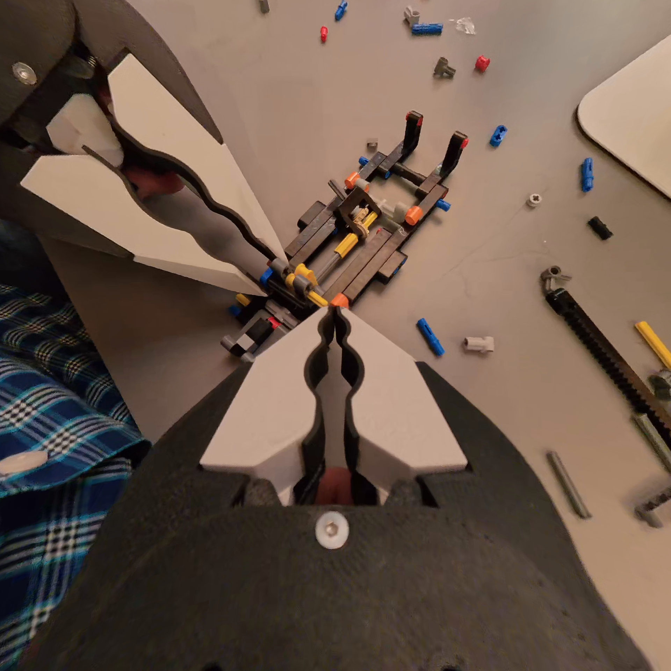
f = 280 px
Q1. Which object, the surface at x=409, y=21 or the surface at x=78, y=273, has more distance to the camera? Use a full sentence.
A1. Of the surface at x=409, y=21 and the surface at x=78, y=273, the one sitting further away is the surface at x=409, y=21.

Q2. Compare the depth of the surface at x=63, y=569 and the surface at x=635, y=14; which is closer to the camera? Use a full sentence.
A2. In this photo, of the surface at x=63, y=569 and the surface at x=635, y=14, the one closer to the camera is the surface at x=63, y=569.

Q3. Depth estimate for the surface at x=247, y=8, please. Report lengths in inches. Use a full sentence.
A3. The z-distance from the camera to the surface at x=247, y=8 is 10 inches.

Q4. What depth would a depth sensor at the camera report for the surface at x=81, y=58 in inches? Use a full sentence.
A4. The range from the camera to the surface at x=81, y=58 is 4 inches.

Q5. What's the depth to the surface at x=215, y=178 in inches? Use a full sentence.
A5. From the lens, the surface at x=215, y=178 is about 5 inches away.

